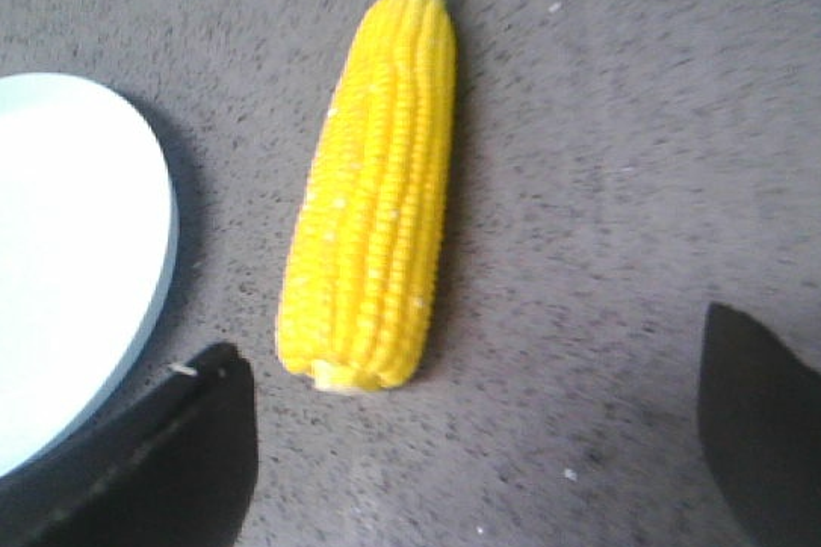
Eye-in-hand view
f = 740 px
Prompt: What distance is the plate at [83, 219] from the camera at?
Response: 32.7 cm.

Prompt: How far away from the fingertips is the corn at [359, 280]?
Response: 12.9 cm.

Prompt: how far left or right do the fingers have to go to be in line with the plate at [83, 219]
Response: Left: 17.1 cm.

